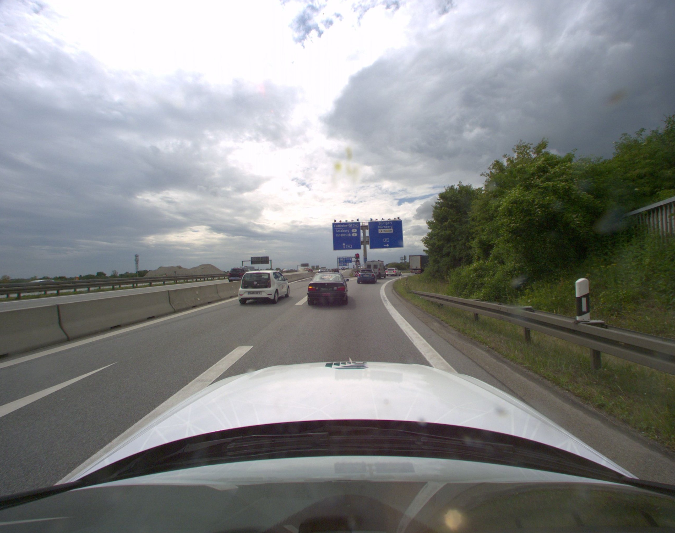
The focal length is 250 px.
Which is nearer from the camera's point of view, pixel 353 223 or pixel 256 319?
pixel 256 319

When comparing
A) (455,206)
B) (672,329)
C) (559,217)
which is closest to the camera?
(672,329)

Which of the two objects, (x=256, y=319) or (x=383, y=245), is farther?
(x=383, y=245)

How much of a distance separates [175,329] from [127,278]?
82.2 feet

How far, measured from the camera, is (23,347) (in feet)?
16.5

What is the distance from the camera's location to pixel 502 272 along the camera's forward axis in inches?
415

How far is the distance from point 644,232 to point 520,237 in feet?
10.3

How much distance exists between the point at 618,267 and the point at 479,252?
7.74m

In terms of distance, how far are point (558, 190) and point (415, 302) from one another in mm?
6315

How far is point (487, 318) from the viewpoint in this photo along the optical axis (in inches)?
267

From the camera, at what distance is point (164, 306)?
9.04m

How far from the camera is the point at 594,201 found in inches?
323

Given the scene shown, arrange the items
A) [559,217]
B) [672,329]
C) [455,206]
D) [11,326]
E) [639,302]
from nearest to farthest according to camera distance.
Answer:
[672,329] → [11,326] → [639,302] → [559,217] → [455,206]

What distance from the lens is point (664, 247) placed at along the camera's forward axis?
4.97 m

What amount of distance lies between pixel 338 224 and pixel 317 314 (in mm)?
44894

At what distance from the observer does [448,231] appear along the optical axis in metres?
21.6

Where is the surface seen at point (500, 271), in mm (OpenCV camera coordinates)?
(7001, 216, 10772)

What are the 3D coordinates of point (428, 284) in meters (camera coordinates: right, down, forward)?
(8.06, 1.56, 22.37)

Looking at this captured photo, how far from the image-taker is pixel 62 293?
62.6ft

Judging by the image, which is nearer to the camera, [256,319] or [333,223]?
[256,319]

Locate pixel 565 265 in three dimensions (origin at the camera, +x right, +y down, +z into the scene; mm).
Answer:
(8771, -28, 9550)

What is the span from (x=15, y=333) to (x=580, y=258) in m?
15.8

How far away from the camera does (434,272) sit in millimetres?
25044
